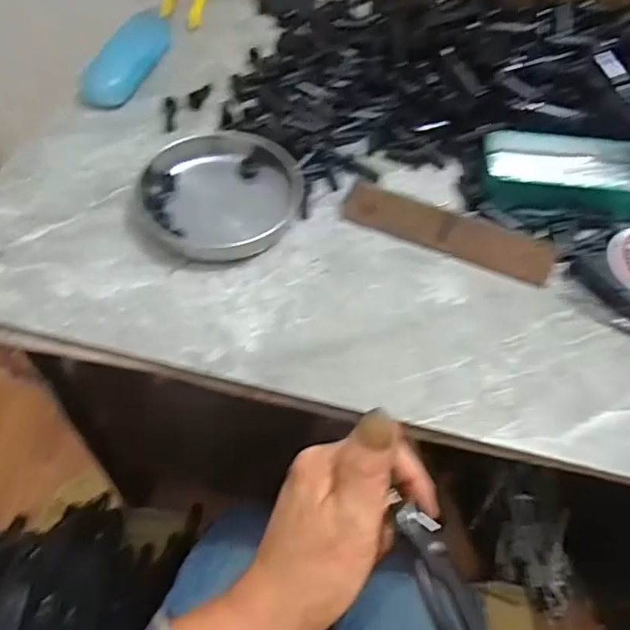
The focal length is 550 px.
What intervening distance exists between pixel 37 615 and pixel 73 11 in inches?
36.02

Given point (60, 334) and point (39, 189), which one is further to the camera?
point (39, 189)

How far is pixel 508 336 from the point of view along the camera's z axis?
0.44m

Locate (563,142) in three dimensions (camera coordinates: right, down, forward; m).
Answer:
(0.234, -0.163, 0.542)

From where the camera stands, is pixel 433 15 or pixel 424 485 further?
pixel 433 15

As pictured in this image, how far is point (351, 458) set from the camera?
261mm

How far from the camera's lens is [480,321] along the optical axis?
446 millimetres

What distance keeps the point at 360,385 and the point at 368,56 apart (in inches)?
15.99

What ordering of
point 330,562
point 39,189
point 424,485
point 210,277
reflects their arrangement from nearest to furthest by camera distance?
point 330,562
point 424,485
point 210,277
point 39,189

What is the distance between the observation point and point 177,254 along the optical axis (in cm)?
46.1

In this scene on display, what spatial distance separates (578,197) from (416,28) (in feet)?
0.94

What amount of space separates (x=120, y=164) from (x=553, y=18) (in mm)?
507

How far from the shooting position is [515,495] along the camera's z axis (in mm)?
1108

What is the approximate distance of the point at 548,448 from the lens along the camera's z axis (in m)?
0.39

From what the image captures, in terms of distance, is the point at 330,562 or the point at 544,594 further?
the point at 544,594

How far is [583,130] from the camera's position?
538 mm

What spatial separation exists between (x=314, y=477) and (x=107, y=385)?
680 mm

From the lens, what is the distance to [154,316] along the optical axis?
1.383 ft

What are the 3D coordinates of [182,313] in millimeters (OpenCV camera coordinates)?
(-103, -1, 425)

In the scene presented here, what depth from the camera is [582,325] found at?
452mm

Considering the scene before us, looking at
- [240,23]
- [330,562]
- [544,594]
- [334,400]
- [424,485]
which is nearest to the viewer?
[330,562]

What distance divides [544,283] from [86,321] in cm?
36.9

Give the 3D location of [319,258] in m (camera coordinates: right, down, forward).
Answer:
(0.004, -0.047, 0.469)
